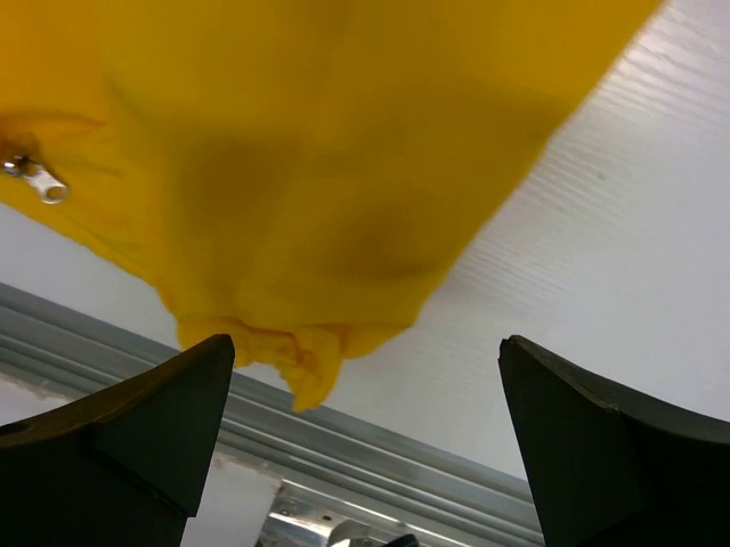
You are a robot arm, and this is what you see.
How much distance separates the camera from the spot at pixel (441, 418) (cm)? No need to be exact.
27 centimeters
which is deeper the spot at pixel (666, 275) or the spot at pixel (457, 398)
the spot at pixel (457, 398)
Please estimate how far the spot at pixel (24, 95) lies from the spot at pixel (408, 413). Use cm. No need to be exact.
24 centimeters
How far does the camera sit from the spot at pixel (408, 413) (cm)? No need to be exact.
27 centimeters
Straight-line distance, the spot at pixel (666, 275) to the spot at pixel (414, 397) (cm)? No need to be exact.
14 centimeters
